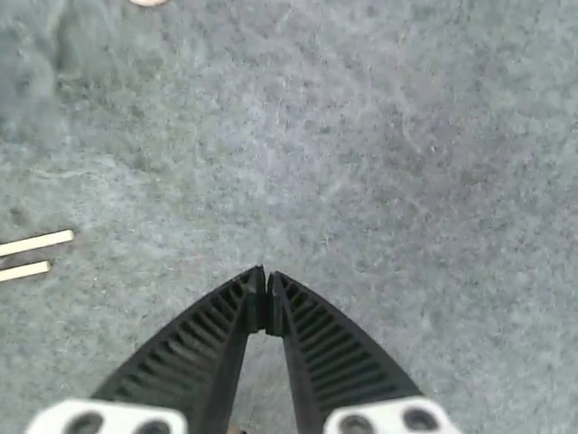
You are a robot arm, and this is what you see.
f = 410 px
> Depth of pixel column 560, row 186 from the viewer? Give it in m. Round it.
Its depth is about 0.25 metres.
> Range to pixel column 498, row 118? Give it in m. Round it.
Roughly 0.24 metres from the viewpoint.
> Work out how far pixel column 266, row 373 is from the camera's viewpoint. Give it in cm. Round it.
Its depth is about 24 centimetres.
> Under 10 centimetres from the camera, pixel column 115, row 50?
No.
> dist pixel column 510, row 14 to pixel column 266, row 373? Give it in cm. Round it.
My estimate is 25 centimetres.
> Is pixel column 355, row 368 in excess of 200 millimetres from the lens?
No.
